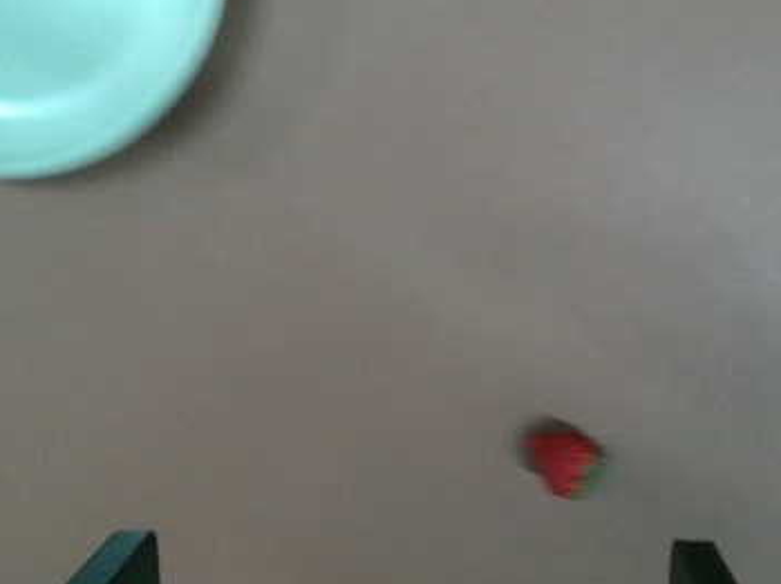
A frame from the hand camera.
Query: If an object at the centre and the red strawberry at <569, 462> were listed from left to right, would the red strawberry at <569, 462> be listed before or after the centre object?
Result: after
Query: Should a planner that only sees the left half of the picture be able to grasp the red strawberry at <569, 462>?
Result: no
